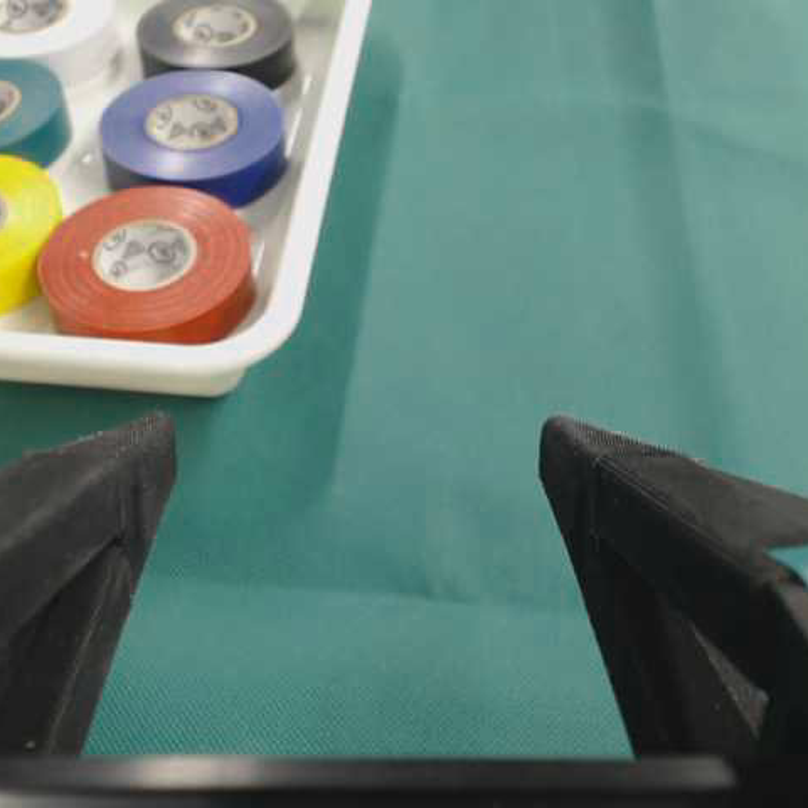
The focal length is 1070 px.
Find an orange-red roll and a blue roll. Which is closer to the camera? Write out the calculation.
Orange-red roll: pixel (148, 265), depth ~ 37.9 cm
Blue roll: pixel (204, 130), depth ~ 42.9 cm
Comparison: 37.9 < 42.9
Answer: orange-red roll
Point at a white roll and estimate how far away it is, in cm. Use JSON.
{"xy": [69, 34], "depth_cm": 48.0}
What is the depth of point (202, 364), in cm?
31.5
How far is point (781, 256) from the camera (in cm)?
39.8
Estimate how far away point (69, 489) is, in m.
0.124
